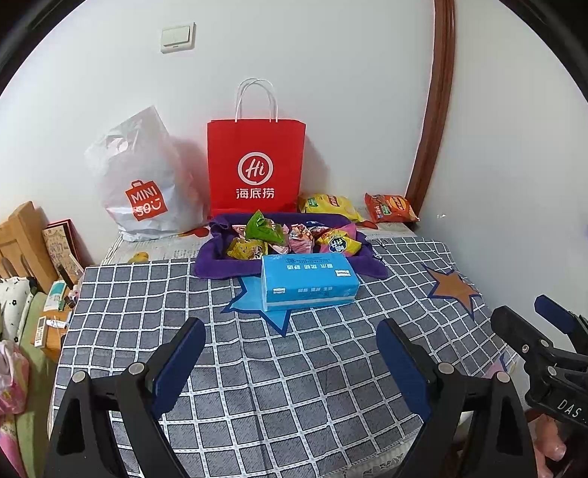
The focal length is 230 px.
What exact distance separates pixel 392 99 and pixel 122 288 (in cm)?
86.6

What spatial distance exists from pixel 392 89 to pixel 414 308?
2.071 ft

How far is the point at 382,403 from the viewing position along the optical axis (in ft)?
0.767

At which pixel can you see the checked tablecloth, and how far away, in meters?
[258, 372], 0.262 meters

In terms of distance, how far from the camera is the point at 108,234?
601 mm

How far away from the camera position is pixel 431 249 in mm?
592

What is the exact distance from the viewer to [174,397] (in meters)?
0.064

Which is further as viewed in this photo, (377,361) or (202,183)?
(202,183)

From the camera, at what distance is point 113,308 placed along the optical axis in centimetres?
30.8

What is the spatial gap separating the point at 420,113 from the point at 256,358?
84.2 cm

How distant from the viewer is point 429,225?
74.2cm

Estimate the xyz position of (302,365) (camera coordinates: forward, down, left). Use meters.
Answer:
(0.276, 0.169, -0.012)

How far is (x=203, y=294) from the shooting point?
14.83 inches

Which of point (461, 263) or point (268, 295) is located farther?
point (461, 263)

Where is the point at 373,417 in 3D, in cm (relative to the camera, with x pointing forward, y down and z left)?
(21.6, 22.6, -10.4)

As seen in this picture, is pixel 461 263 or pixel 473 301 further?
pixel 461 263

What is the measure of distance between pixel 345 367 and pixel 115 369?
1.090ft

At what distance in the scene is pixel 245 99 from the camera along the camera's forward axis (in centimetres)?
51.0
